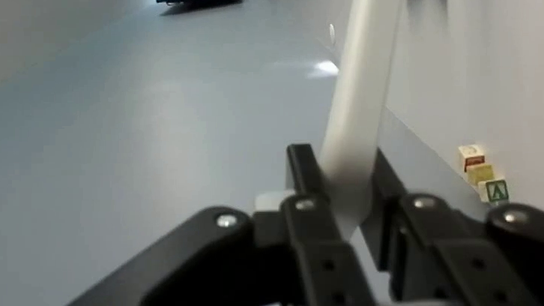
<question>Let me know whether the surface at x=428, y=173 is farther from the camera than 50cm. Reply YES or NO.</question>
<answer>YES</answer>
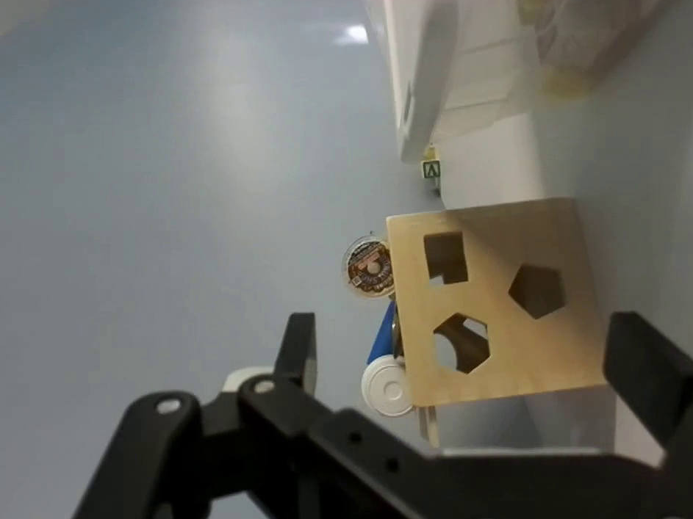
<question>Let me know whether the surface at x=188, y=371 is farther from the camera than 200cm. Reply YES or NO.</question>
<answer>NO</answer>
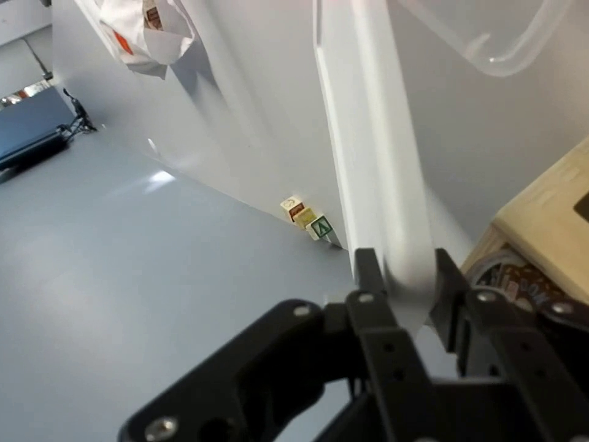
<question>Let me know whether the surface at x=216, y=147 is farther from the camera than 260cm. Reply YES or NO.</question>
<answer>NO</answer>
